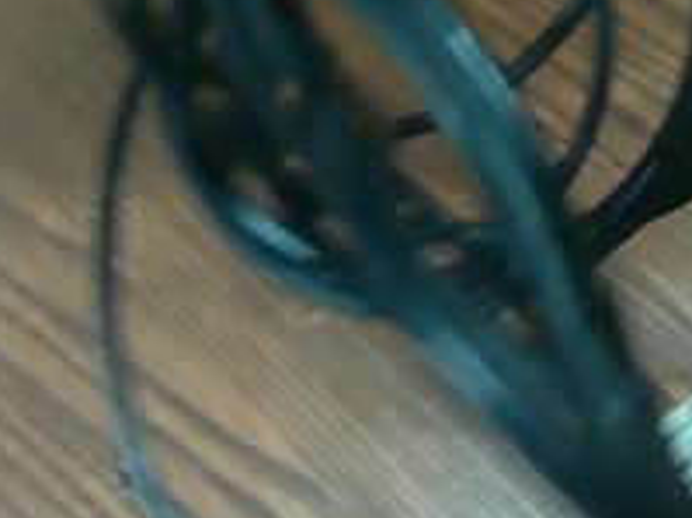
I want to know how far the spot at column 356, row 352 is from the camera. around 0.299 meters
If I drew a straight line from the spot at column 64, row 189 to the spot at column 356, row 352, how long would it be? around 0.116 meters
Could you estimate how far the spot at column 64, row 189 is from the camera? around 0.354 meters
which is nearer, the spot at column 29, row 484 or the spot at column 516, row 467 the spot at column 516, row 467
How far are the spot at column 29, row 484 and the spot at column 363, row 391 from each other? around 0.103 meters
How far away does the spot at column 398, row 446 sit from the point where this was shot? around 0.287 meters
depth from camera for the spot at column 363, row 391 around 0.295 meters
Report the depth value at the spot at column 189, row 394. around 0.314 meters
